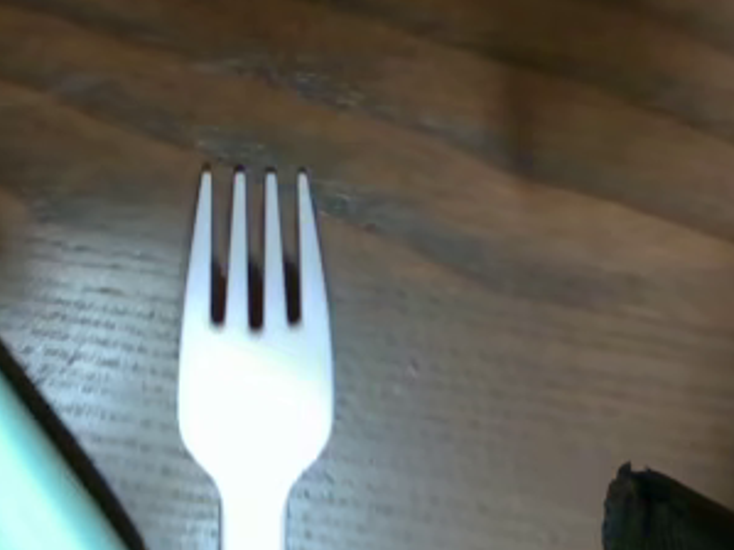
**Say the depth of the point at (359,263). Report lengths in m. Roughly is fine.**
about 0.14 m

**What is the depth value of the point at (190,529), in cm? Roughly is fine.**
about 15 cm

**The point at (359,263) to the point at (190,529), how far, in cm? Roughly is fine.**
about 6 cm

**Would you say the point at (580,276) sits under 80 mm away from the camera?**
no

